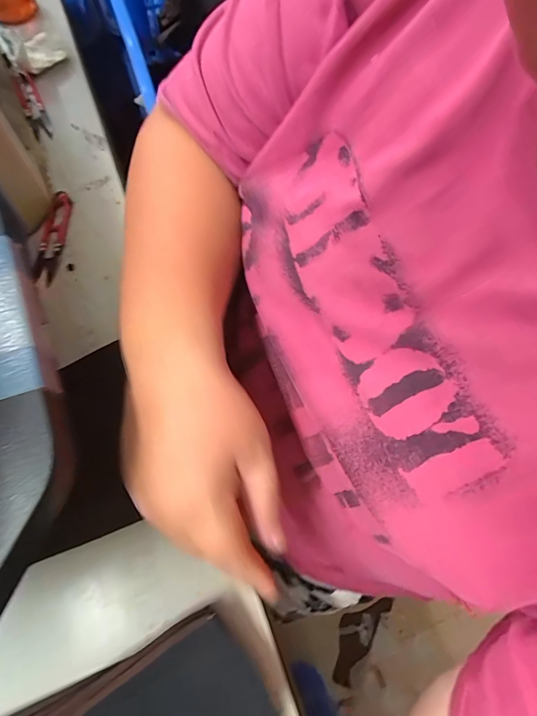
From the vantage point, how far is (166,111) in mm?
271

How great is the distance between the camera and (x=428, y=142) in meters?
0.17

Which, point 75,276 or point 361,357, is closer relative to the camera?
point 361,357

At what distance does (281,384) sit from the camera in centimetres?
26.5

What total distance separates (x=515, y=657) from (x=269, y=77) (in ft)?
1.00

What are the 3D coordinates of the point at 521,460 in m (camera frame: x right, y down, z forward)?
(0.098, 0.040, 0.158)

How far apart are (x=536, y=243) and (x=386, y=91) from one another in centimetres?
9.3

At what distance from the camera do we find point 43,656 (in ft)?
0.90

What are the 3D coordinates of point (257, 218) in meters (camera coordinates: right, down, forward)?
(-0.008, -0.088, 0.247)

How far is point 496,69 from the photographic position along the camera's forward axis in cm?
15.3

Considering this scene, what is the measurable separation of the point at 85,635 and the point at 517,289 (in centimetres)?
35.4

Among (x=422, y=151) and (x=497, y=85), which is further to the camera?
(x=422, y=151)

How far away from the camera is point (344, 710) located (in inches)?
34.23

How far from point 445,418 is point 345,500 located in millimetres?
85

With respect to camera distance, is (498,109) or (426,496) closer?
(498,109)

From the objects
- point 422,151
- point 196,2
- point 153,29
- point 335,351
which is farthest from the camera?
point 153,29

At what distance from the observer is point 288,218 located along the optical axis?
22.2 centimetres

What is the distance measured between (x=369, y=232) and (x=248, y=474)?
136 mm

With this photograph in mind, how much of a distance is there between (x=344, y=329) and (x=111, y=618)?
275 millimetres

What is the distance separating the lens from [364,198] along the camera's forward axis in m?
0.19

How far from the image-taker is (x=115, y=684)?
9.89 inches

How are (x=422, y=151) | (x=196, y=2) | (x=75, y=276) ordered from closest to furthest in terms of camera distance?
(x=422, y=151)
(x=75, y=276)
(x=196, y=2)

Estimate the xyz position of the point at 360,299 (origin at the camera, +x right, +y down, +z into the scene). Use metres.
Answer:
(0.048, -0.031, 0.209)
